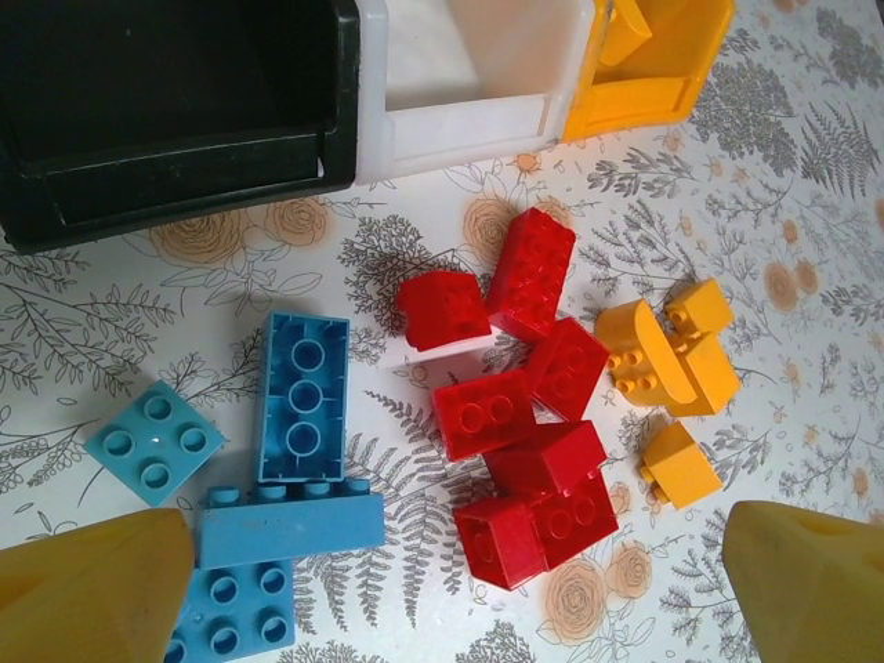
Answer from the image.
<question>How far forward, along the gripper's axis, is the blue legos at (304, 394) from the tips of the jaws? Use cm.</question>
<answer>~10.9 cm</answer>
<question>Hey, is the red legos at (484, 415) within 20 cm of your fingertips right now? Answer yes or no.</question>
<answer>Yes</answer>
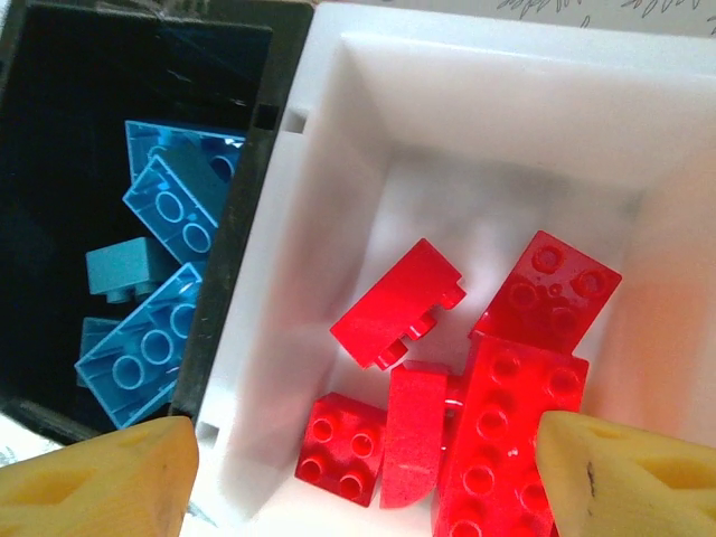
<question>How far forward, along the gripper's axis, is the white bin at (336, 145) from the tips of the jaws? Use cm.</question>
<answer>~6.5 cm</answer>
